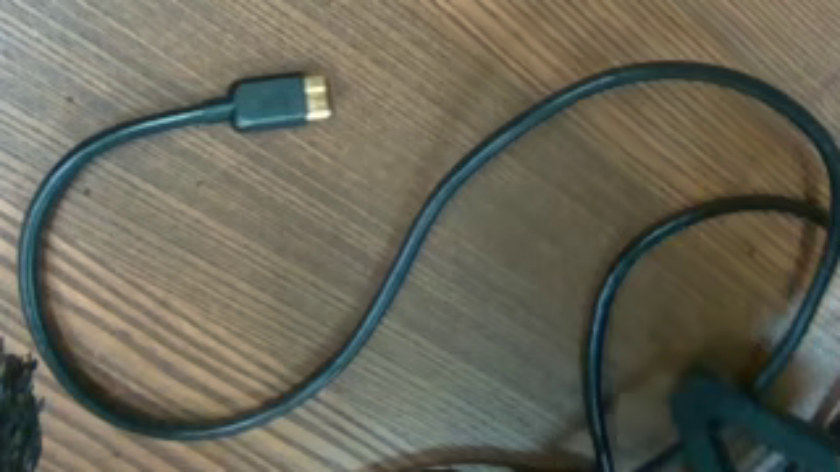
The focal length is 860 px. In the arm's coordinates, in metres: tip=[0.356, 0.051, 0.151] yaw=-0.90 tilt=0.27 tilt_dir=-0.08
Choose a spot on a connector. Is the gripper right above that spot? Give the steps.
Connector: pixel (274, 100)
Where the gripper would land: (348, 84)
Offset right in the picture ≈ -0.022 m
Offset up in the picture ≈ -0.003 m
Picture right, in the arm's axes = (cos(yaw), sin(yaw)) = (cos(-0.90), sin(-0.90)) = (0.622, -0.783)
Picture up, in the arm's axes = (-sin(yaw), cos(yaw)) = (0.783, 0.622)
Move = offset right × picture right + offset up × picture up = -0.022 × (0.622, -0.783) + (-0.003) × (0.783, 0.622) = (-0.016, 0.015) m
New position = tip + move = (0.356, 0.051) + (-0.016, 0.015) = (0.340, 0.066) m
Distance to move = √((-0.016)² + 0.015²) = 0.022 m
Lined up (within 0.02 m)? 0.022 ≥ 0.02, so no
